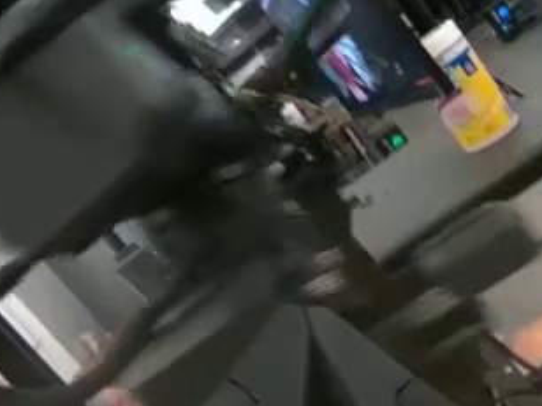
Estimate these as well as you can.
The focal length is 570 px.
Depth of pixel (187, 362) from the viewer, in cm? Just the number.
15.5
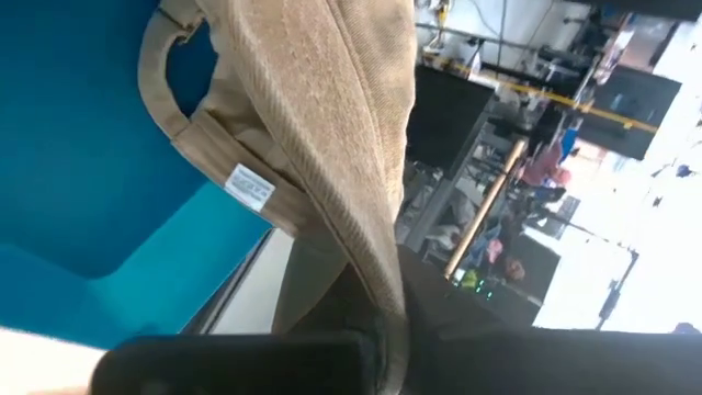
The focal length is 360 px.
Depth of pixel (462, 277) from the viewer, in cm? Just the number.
241.1
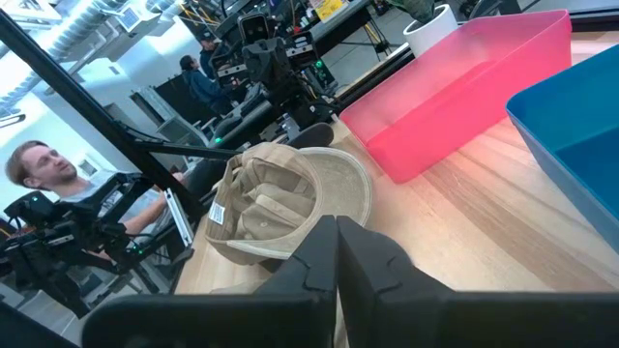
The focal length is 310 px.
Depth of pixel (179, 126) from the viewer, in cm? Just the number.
398.7
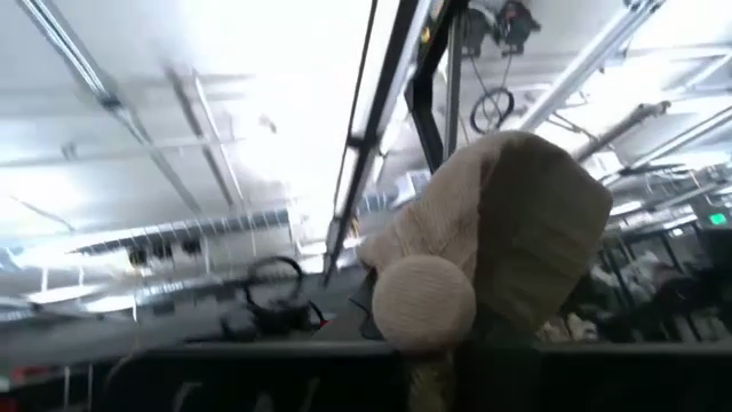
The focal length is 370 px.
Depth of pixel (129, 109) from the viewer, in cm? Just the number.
257.4
